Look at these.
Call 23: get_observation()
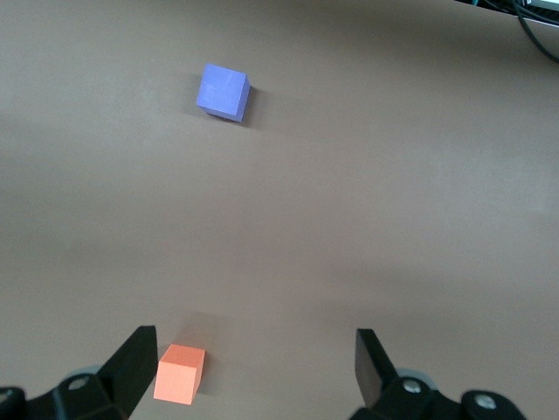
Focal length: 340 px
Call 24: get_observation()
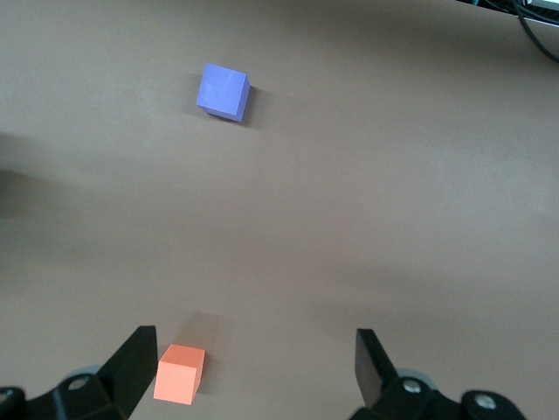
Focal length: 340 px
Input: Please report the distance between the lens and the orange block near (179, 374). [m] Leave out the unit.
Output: 0.526
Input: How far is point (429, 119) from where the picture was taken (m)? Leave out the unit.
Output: 0.538
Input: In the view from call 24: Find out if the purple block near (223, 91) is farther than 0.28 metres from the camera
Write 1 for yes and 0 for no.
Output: 1
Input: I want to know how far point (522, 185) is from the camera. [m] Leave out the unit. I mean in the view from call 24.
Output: 0.549
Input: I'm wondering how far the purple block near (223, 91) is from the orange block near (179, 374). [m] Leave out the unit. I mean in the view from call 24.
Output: 0.435
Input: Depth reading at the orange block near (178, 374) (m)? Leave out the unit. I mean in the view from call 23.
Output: 0.527
